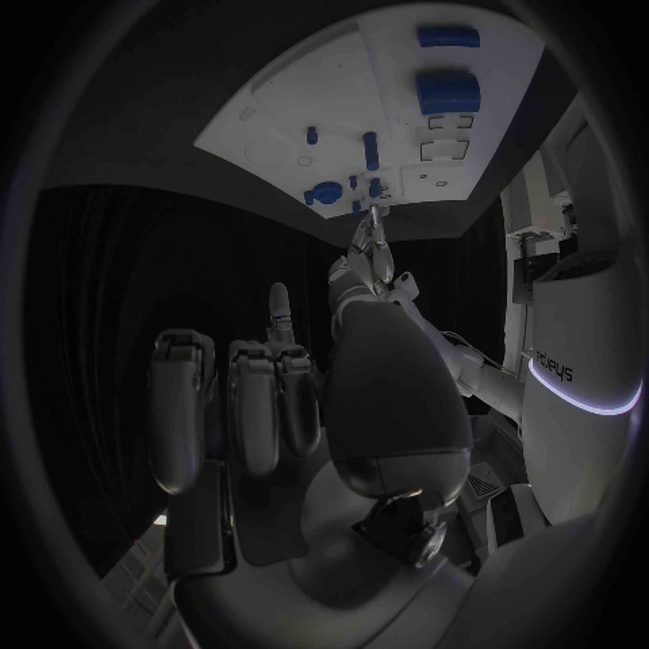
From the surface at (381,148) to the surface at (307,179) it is 0.14 metres.
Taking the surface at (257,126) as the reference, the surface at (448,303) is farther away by 1.03 metres.
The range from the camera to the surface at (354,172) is 0.28 metres.
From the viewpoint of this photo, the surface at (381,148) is 0.21 metres away.
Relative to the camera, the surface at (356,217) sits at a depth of 0.50 metres.
